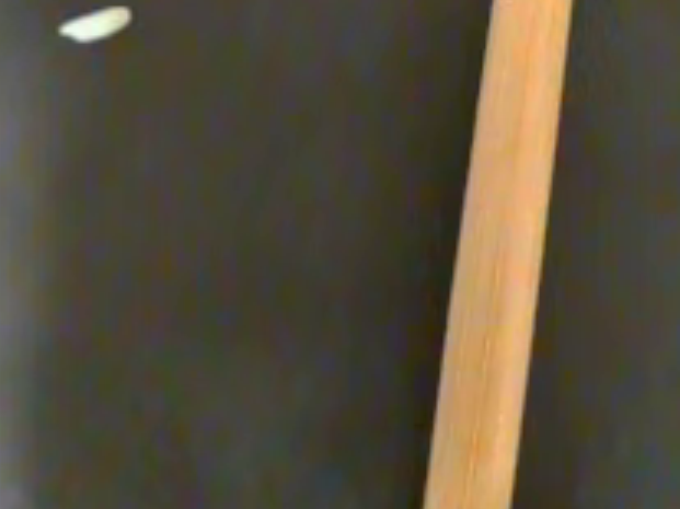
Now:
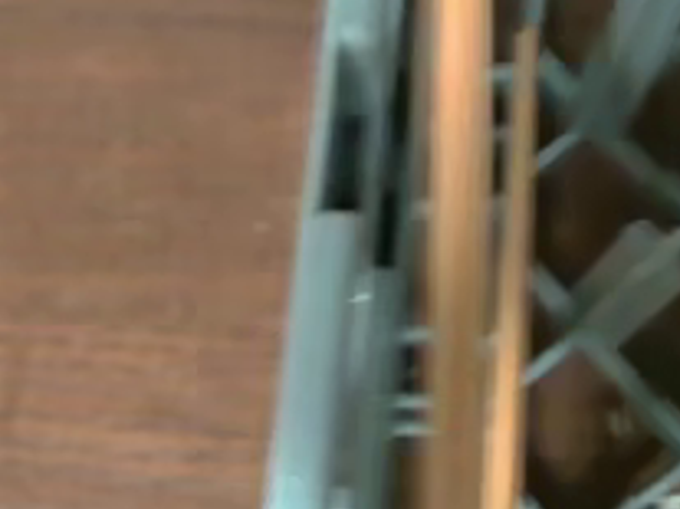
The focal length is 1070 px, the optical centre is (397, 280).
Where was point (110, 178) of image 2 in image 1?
out of view
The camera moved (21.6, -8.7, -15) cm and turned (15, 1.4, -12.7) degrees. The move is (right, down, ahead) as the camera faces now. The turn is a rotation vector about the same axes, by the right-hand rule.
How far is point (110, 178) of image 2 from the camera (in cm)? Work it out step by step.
Same point in image 1: out of view, so can't triangulate
Depth by eye ≈ 27.7 cm
